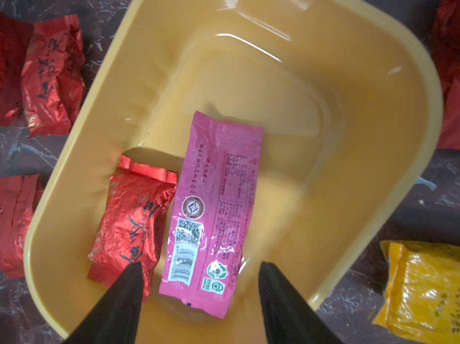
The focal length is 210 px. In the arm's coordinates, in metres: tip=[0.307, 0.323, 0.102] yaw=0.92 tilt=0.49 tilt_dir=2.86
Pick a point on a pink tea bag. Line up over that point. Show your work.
Pink tea bag: at (212, 210)
Going straight down, the gripper lands at: (214, 233)
Offset right in the image ~ -0.002 m
Offset up in the image ~ 0.014 m
Image right, in the arm's axes = (cos(yaw), sin(yaw)) = (cos(0.92), sin(0.92)) = (0.606, 0.796)
Image up, in the arm's axes = (-sin(yaw), cos(yaw)) = (-0.796, 0.606)
Move = offset right * image right + offset up * image up = -0.002 * (0.606, 0.796) + 0.014 * (-0.796, 0.606) = (-0.012, 0.007) m
Goal = tip + move = (0.307, 0.323) + (-0.012, 0.007) = (0.295, 0.330) m
Length of the move = sqrt((-0.012)**2 + 0.007**2) = 0.014 m
Lined up to begin with (within 0.02 m)? 0.014 < 0.02, so yes
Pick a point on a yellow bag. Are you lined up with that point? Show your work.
Yellow bag: at (444, 305)
Going straight down, the gripper lands at: (214, 233)
Offset right in the image ~ 0.135 m
Offset up in the image ~ -0.033 m
Image right, in the arm's axes = (cos(yaw), sin(yaw)) = (cos(0.92), sin(0.92)) = (0.606, 0.796)
Image up, in the arm's axes = (-sin(yaw), cos(yaw)) = (-0.796, 0.606)
Move = offset right * image right + offset up * image up = 0.135 * (0.606, 0.796) + (-0.033) * (-0.796, 0.606) = (0.108, 0.087) m
Goal = tip + move = (0.307, 0.323) + (0.108, 0.087) = (0.415, 0.410) m
Length of the move = sqrt(0.108**2 + 0.087**2) = 0.139 m
Lined up (within 0.02 m)? 0.139 >= 0.02, so no
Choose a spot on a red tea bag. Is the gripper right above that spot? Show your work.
Red tea bag: at (55, 59)
Going straight down, the gripper lands at: (214, 233)
Offset right in the image ~ -0.125 m
Offset up in the image ~ 0.117 m
Image right, in the arm's axes = (cos(yaw), sin(yaw)) = (cos(0.92), sin(0.92)) = (0.606, 0.796)
Image up, in the arm's axes = (-sin(yaw), cos(yaw)) = (-0.796, 0.606)
Move = offset right * image right + offset up * image up = -0.125 * (0.606, 0.796) + 0.117 * (-0.796, 0.606) = (-0.169, -0.029) m
Goal = tip + move = (0.307, 0.323) + (-0.169, -0.029) = (0.138, 0.294) m
Length of the move = sqrt((-0.169)**2 + (-0.029)**2) = 0.171 m
Lined up (within 0.02 m)? 0.171 >= 0.02, so no
